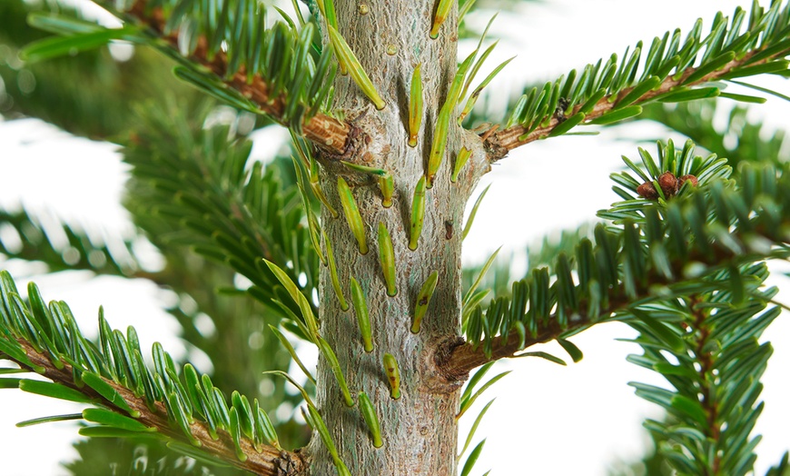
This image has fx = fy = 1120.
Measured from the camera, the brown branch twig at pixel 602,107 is 266 mm away.
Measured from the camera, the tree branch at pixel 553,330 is 219 mm away.
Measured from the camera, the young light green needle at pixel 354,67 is 236 mm away.
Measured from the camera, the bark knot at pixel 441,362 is 247 mm away.
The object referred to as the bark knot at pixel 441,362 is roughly 12 mm long.
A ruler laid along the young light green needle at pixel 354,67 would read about 21 mm.
